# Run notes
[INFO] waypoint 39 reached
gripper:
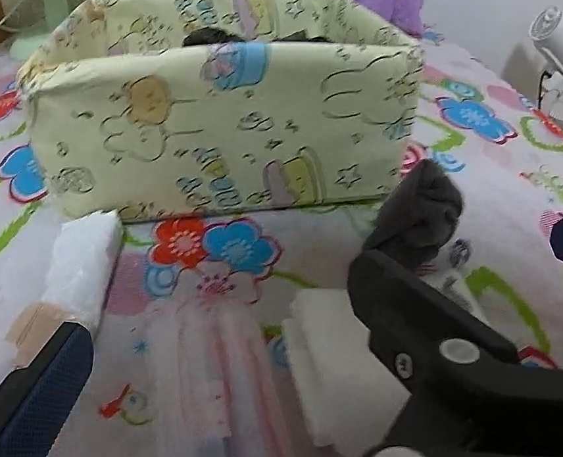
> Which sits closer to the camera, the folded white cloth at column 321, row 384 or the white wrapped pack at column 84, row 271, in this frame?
That would be the folded white cloth.
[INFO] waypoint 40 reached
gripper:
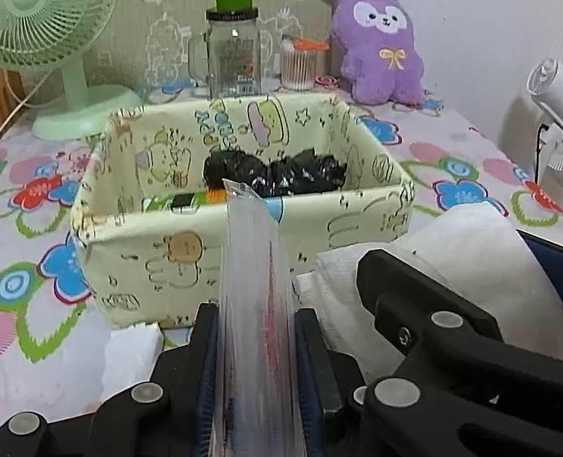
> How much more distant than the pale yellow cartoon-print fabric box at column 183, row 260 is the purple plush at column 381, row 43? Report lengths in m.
Something like 0.34 m.
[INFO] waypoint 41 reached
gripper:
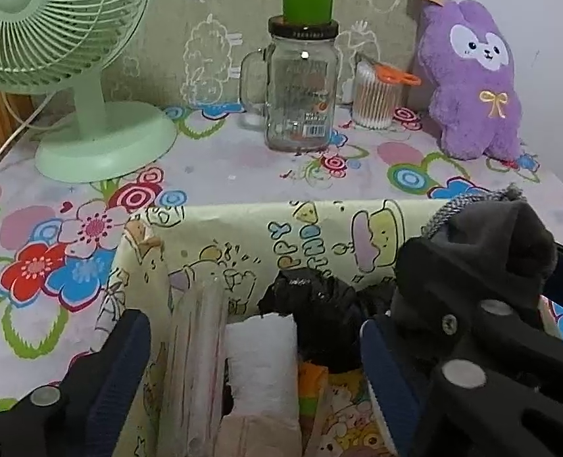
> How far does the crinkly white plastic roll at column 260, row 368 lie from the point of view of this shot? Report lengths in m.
Looks like 0.18 m.
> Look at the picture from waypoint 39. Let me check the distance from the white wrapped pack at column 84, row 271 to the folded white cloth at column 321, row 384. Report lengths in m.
That's roughly 0.12 m.
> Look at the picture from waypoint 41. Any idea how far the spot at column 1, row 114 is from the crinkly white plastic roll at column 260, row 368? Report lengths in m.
Best guess: 0.54 m.
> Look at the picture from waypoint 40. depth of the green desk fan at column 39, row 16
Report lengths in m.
Looks like 0.35 m.
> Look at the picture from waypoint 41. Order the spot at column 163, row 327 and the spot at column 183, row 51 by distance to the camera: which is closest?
The nearer one is the spot at column 163, row 327.
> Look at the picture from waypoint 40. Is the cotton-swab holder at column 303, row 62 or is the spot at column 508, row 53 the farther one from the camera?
The spot at column 508, row 53, I'd say.
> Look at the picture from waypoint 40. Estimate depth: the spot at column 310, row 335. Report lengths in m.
0.09 m, roughly.
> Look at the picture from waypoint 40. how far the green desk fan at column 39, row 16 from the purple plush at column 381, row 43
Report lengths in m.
It comes to 0.48 m.
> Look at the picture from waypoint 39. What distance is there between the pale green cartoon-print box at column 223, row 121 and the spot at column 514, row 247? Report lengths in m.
The distance is about 0.19 m.
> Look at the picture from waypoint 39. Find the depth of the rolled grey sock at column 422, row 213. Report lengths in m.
The camera is 0.17 m from the rolled grey sock at column 422, row 213.
